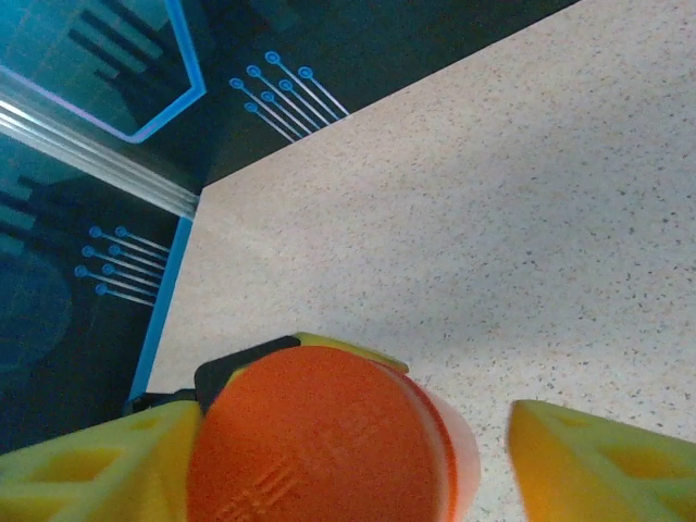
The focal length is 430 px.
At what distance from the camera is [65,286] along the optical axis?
683 millimetres

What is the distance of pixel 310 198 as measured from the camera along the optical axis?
57.2 centimetres

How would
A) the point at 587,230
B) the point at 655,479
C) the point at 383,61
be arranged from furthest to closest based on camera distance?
the point at 383,61, the point at 587,230, the point at 655,479

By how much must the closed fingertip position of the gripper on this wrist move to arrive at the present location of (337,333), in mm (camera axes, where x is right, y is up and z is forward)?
(-14, -37, 358)

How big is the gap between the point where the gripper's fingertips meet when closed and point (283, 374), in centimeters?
2.1

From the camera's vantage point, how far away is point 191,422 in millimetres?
87

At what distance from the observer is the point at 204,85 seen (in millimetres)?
573

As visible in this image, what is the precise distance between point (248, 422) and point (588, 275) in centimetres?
29.9

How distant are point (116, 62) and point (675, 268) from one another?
0.65 m

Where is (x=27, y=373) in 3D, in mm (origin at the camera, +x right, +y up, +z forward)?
(-478, -161, 626)

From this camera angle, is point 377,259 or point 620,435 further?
point 377,259

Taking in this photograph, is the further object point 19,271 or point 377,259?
point 19,271

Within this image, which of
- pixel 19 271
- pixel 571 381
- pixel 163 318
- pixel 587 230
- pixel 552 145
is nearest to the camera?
pixel 571 381

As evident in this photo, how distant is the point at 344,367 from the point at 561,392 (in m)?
0.27

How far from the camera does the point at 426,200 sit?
438 mm

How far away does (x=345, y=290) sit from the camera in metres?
0.47

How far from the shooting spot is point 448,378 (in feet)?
1.15

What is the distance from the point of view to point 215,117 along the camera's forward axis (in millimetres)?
630

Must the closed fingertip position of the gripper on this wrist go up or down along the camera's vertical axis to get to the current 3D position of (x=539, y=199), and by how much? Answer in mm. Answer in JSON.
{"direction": "up", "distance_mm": 90}

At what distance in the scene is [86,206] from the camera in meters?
0.73

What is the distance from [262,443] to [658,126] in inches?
14.50

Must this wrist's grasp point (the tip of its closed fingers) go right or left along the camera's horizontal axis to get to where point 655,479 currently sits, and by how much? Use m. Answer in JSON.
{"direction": "right", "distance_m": 0.043}

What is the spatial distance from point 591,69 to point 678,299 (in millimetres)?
219

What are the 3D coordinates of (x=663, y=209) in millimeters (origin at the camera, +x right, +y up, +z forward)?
(218, 39, 293)

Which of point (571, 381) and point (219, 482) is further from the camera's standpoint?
point (571, 381)

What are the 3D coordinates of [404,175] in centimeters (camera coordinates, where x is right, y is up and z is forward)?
(6.0, 9.9, 47.3)

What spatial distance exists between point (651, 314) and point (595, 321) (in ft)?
0.11
